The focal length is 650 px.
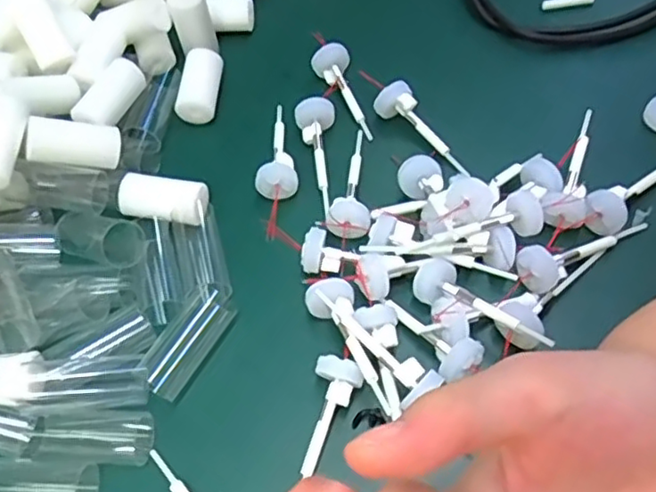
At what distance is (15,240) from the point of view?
30.7 centimetres

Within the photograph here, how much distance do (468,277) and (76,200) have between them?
187 mm

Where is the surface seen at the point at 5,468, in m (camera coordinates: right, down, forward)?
(-0.126, 0.087, 0.253)

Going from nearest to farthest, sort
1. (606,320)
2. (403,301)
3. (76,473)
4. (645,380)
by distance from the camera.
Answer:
(645,380) < (76,473) < (403,301) < (606,320)

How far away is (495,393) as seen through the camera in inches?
6.25

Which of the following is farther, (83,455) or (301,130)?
(301,130)

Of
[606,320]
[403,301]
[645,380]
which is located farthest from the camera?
[606,320]

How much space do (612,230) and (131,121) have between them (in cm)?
24.7

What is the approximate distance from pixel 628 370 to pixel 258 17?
1.030 ft

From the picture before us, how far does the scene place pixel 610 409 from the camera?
0.17 meters

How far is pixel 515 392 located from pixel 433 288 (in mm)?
123

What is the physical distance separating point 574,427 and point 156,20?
300 mm

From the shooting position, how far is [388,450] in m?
0.14

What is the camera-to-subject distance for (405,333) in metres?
0.28

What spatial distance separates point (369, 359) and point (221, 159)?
144 millimetres

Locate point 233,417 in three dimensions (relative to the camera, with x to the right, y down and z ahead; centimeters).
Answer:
(-4.0, 7.2, 27.2)

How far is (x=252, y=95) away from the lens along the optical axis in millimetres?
371

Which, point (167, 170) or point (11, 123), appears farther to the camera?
point (167, 170)

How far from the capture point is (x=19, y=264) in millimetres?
301

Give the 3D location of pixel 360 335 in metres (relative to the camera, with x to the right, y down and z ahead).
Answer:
(0.013, 0.037, 0.267)

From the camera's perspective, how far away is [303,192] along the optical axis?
0.33 m

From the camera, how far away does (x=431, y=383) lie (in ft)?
0.85

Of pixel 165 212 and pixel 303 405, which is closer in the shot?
pixel 303 405
